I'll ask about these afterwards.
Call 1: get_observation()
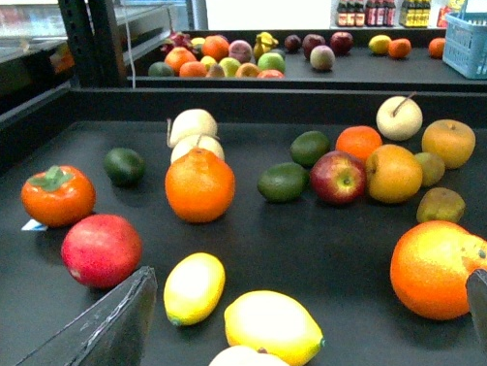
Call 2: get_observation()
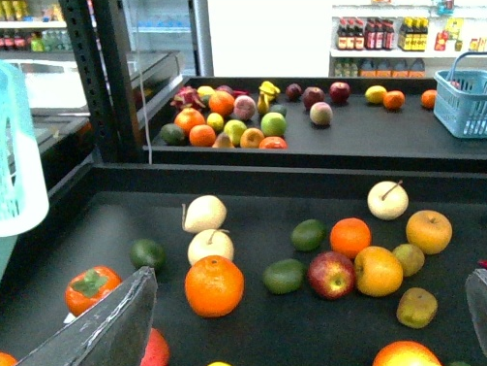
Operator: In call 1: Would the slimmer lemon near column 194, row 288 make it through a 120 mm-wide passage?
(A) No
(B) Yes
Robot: B
